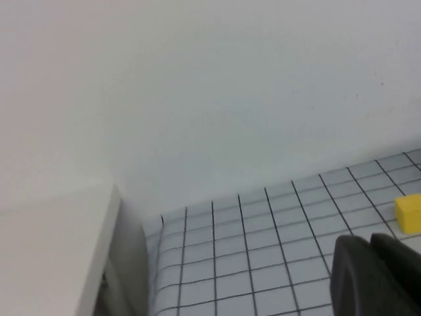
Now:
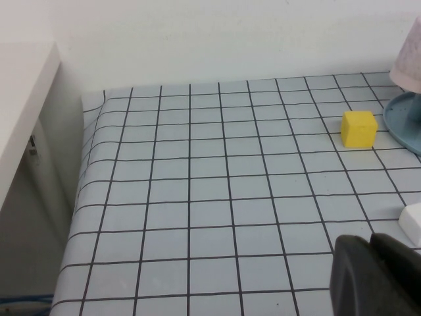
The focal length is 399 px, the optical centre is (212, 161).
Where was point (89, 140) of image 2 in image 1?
[154, 266]
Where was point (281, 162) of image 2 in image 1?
hidden
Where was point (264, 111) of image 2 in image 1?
[314, 209]
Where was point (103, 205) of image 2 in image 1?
out of view
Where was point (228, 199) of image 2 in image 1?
[296, 309]
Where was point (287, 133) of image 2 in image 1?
[342, 228]
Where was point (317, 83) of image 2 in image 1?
[361, 171]
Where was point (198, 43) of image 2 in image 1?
[239, 156]
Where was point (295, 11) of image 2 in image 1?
[323, 112]
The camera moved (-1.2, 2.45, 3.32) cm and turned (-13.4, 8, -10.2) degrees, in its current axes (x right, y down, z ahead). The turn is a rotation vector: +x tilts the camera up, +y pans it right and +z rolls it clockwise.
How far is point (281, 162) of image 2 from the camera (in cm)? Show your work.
Same point in image 1: hidden, so can't triangulate
Depth by eye: about 56.3 cm
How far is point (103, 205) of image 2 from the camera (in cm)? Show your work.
Same point in image 1: out of view, so can't triangulate
Depth by eye: about 50.1 cm
